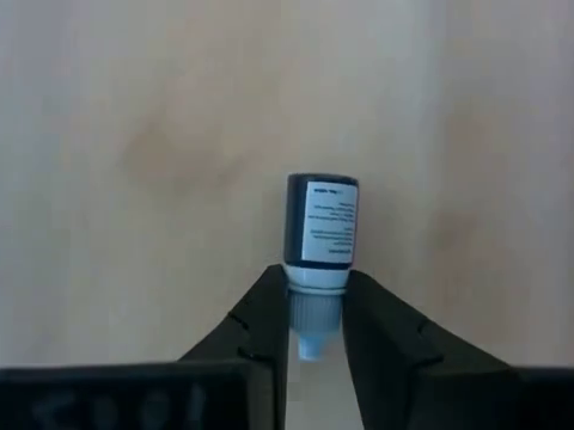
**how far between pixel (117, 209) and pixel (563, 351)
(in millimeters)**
approximately 135 millimeters

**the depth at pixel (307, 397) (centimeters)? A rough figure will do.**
approximately 11 centimeters

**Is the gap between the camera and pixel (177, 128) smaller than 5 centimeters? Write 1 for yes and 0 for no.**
0

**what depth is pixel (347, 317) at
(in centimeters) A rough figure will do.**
approximately 9 centimeters

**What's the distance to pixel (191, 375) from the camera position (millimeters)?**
approximately 35 millimeters

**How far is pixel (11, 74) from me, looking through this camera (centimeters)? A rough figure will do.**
approximately 10 centimeters

